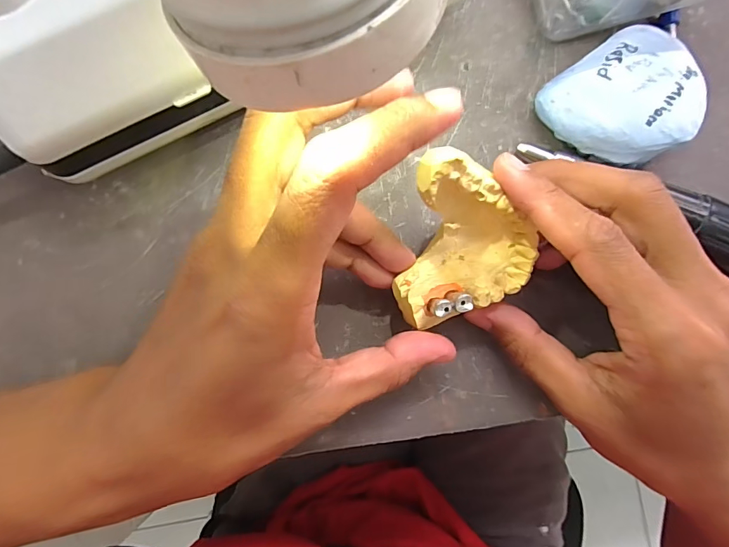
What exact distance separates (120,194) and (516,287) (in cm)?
18.0

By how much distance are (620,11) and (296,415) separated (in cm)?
23.2

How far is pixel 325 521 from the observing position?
39.0 cm

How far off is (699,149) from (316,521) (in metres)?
0.398

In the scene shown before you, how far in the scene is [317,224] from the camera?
0.112 metres

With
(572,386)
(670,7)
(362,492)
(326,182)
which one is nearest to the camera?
(326,182)

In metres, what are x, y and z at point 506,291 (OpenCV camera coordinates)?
(0.059, 0.008, 0.177)

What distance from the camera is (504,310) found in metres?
0.182

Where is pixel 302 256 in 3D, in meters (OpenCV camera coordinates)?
(-0.016, -0.004, 0.114)

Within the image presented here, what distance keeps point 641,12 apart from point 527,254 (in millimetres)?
140

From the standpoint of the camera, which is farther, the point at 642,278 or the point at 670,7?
the point at 670,7

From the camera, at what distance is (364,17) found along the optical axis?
81mm

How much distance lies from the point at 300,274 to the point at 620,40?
0.187m

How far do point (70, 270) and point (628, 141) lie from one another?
0.252 m

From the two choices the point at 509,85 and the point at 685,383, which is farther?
the point at 509,85

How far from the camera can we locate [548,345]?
176 millimetres

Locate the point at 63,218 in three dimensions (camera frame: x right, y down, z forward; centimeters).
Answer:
(-13.6, -2.5, 19.7)

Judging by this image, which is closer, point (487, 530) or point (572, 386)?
point (572, 386)

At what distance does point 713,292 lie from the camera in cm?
14.5

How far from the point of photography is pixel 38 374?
18.8cm

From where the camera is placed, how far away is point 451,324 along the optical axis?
0.660 feet

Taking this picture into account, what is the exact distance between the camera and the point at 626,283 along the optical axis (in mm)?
140

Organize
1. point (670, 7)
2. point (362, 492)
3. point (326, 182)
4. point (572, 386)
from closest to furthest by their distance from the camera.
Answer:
point (326, 182) < point (572, 386) < point (670, 7) < point (362, 492)
